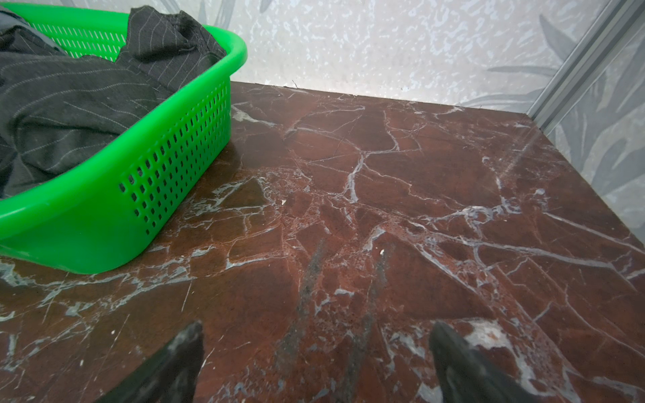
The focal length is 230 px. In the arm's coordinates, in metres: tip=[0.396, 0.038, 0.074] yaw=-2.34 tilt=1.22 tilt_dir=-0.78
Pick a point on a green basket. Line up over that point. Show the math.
Green basket: pixel (104, 227)
Where the gripper would land: (307, 365)
Gap right in the image ~ -0.130 m
Gap up in the image ~ 0.061 m
Image right, in the arm's axes = (cos(yaw), sin(yaw)) = (cos(-2.34), sin(-2.34)) = (-0.696, -0.718)
Image up, in the arm's axes = (-sin(yaw), cos(yaw)) = (0.718, -0.696)
Move = gap right * image right + gap up * image up = -0.130 * (-0.696, -0.718) + 0.061 * (0.718, -0.696) = (0.134, 0.051) m
Target = tip + move = (0.396, 0.038) + (0.134, 0.051) = (0.530, 0.089) m
Distance to move = sqrt(0.134**2 + 0.051**2) = 0.143 m
Lined up before moving (within 0.02 m)? 0.143 >= 0.02, so no
